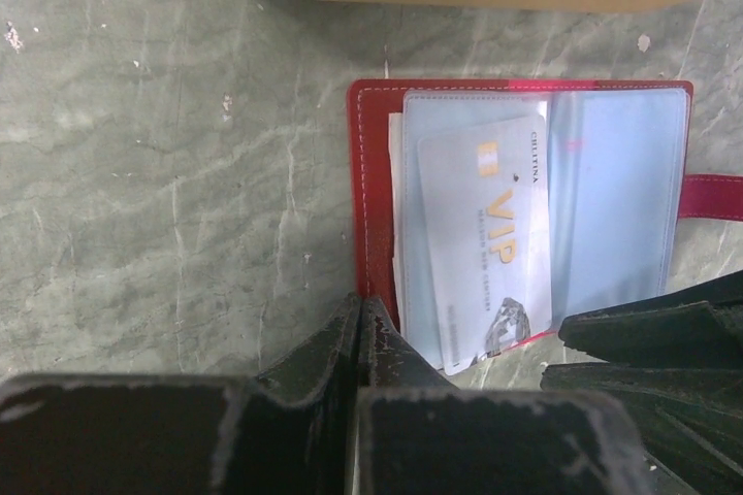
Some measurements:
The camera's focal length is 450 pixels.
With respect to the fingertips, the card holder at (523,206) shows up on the right side of the frame.
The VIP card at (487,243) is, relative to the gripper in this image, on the right.
